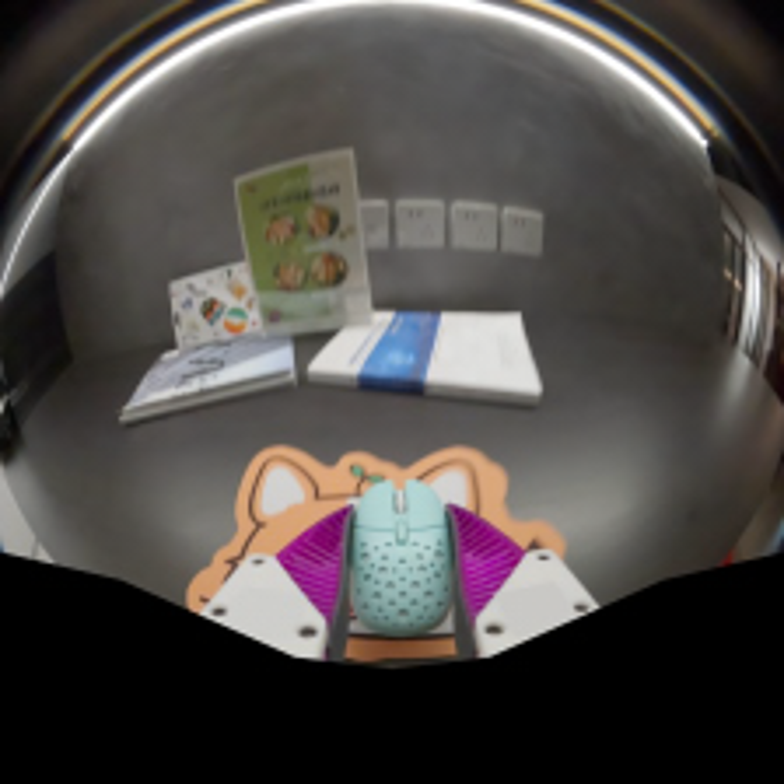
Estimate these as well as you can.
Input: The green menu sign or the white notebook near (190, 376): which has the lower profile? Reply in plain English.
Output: Of the green menu sign and the white notebook near (190, 376), the white notebook is less tall.
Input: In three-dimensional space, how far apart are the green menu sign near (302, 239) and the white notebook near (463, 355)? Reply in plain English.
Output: Between the green menu sign near (302, 239) and the white notebook near (463, 355), the distance is 322 mm.
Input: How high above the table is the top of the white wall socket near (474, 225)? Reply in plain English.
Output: The top of the white wall socket near (474, 225) is 235 mm above the table.
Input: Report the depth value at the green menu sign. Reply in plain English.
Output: In camera coordinates, the green menu sign has a depth of 451 mm.
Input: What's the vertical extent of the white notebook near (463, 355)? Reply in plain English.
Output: In this pose, the height of the white notebook near (463, 355) is 35 mm.
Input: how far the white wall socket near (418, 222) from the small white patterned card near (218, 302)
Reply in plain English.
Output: The white wall socket near (418, 222) and the small white patterned card near (218, 302) are 422 mm apart.
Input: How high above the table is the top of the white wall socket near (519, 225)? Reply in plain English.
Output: Measured up from the table, the highest point of the white wall socket near (519, 225) is at 238 mm.
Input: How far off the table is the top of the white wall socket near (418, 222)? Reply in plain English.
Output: Measured up from the table, the highest point of the white wall socket near (418, 222) is at 235 mm.
